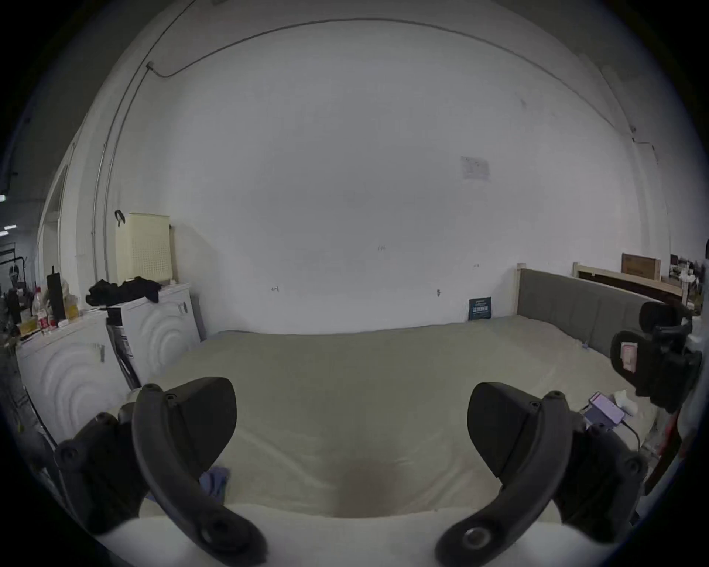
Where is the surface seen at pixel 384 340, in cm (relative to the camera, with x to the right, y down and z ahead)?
(14.9, 28.3, 102.1)

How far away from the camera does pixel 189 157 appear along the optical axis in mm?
1056

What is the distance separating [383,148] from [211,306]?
1.519 metres

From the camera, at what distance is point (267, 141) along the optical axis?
1.063 metres

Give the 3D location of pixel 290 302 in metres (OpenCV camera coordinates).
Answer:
(-0.386, 0.108, 1.221)

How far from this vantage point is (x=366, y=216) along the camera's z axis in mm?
1144

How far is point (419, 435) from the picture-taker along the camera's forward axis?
0.430 m

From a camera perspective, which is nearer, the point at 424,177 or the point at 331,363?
the point at 331,363

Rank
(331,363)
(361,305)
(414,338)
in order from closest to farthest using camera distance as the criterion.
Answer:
(331,363)
(414,338)
(361,305)

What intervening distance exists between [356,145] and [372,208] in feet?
1.362

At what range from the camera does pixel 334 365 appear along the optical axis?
817mm

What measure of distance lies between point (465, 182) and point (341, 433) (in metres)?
1.412

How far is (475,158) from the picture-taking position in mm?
1068

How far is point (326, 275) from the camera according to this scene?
119.6 centimetres

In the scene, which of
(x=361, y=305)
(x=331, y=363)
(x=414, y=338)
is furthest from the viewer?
(x=361, y=305)

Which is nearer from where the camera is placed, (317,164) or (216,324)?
(317,164)

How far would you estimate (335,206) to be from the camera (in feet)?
3.725

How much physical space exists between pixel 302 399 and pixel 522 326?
1.150 m

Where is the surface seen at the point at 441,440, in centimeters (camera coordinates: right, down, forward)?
(21.4, 38.9, 39.8)

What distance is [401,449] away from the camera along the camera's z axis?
1.281ft

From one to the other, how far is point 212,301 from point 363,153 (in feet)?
4.495

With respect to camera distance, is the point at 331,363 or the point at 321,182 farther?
the point at 321,182

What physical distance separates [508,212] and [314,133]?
1363 millimetres
